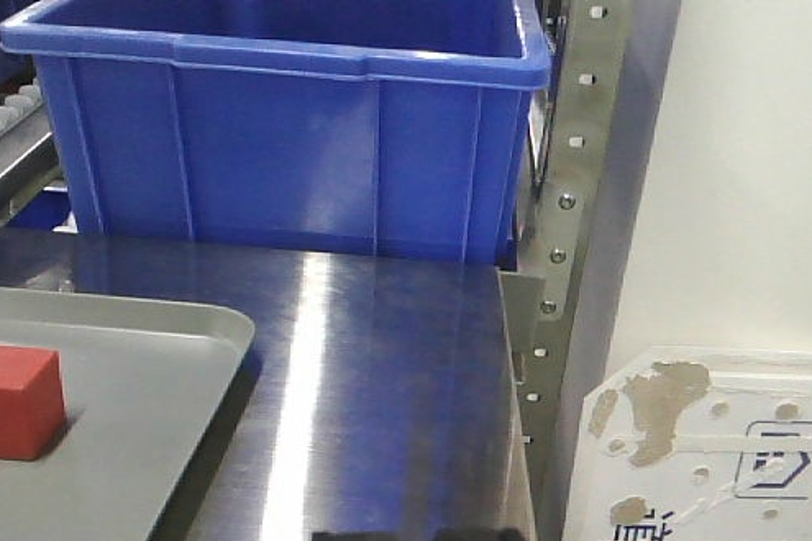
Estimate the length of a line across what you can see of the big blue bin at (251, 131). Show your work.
Physical span ≈ 31.5 cm
Edges: (54, 131), (524, 131)
Span in pixels = 524 − 54 = 470 px
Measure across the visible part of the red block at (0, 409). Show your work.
Physical span ≈ 4.6 cm
Edges: (0, 346), (0, 458)
Span in pixels = 458 − 346 = 112 px
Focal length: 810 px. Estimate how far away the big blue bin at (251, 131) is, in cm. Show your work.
Depth = focal length × physical span ÷ span in pixels = 810 × 31.5 ÷ 470 = 54.3 cm
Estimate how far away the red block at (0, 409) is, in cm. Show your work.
Depth = focal length × physical span ÷ span in pixels = 810 × 4.6 ÷ 112 = 33.3 cm
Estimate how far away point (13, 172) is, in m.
0.681
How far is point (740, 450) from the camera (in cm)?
88.4
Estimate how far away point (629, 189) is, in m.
0.824
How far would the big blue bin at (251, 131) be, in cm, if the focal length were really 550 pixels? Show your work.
Depth = focal length × physical span ÷ span in pixels = 550 × 31.5 ÷ 470 = 36.9 cm
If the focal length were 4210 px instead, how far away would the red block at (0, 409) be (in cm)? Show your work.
Depth = focal length × physical span ÷ span in pixels = 4210 × 4.6 ÷ 112 = 172.9 cm
